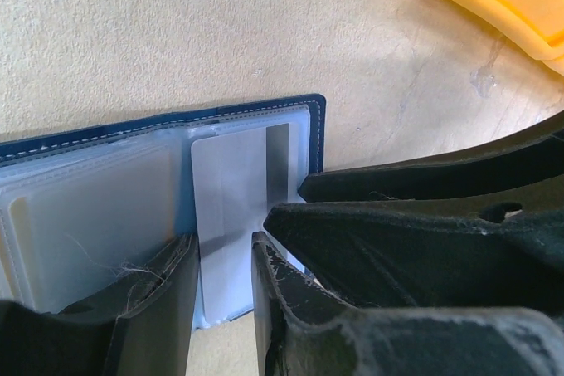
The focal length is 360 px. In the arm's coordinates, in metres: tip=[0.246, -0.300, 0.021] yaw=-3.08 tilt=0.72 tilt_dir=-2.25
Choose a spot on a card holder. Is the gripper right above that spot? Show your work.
Card holder: at (22, 220)
Going straight down, the gripper lands at: (215, 233)
Offset right in the picture ~ -0.069 m
Offset up in the picture ~ 0.022 m
Picture right, in the arm's axes = (cos(yaw), sin(yaw)) = (cos(-3.08), sin(-3.08)) = (-0.998, -0.062)
Picture up, in the arm's axes = (-sin(yaw), cos(yaw)) = (0.062, -0.998)
Move = offset right * picture right + offset up * picture up = -0.069 * (-0.998, -0.062) + 0.022 * (0.062, -0.998) = (0.070, -0.018) m
Target = tip + move = (0.246, -0.300) + (0.070, -0.018) = (0.316, -0.318) m
Length of the move = sqrt(0.070**2 + (-0.018)**2) = 0.072 m
Lined up (within 0.02 m)? 0.072 >= 0.02, so no
